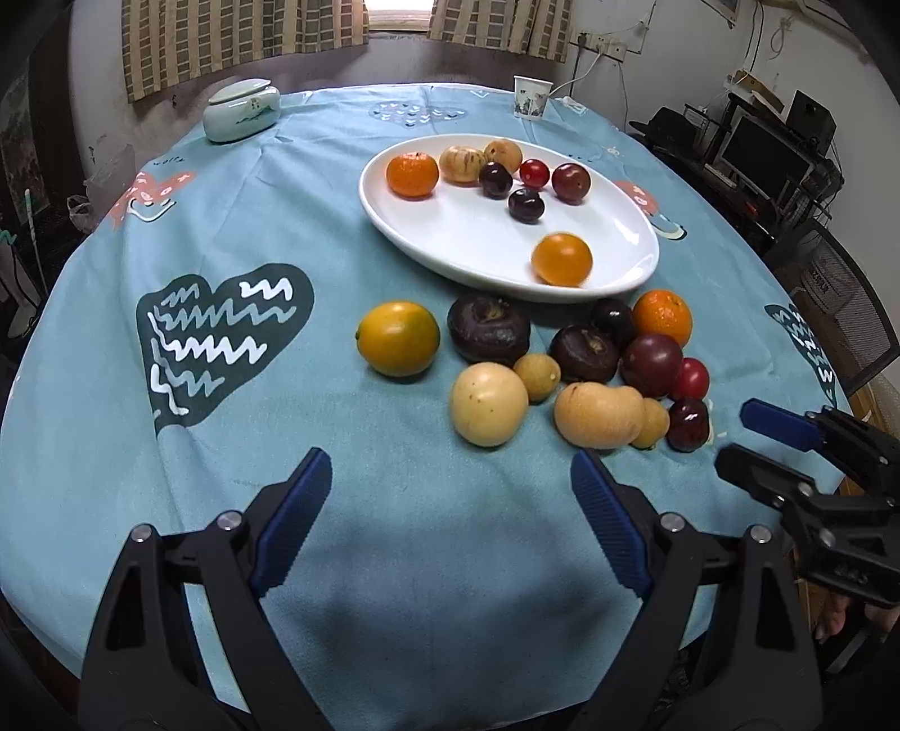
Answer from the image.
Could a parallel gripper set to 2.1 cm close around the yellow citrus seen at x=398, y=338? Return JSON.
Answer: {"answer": false}
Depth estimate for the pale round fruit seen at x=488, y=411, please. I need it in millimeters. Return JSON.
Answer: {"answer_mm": 143}
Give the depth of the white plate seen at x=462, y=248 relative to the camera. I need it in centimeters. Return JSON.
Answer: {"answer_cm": 24.5}
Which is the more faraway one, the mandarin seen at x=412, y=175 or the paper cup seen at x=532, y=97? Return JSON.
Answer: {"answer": "paper cup"}
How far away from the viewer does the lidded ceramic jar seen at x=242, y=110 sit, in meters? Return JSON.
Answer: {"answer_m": 0.348}
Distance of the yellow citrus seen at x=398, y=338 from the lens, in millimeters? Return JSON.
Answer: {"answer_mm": 162}
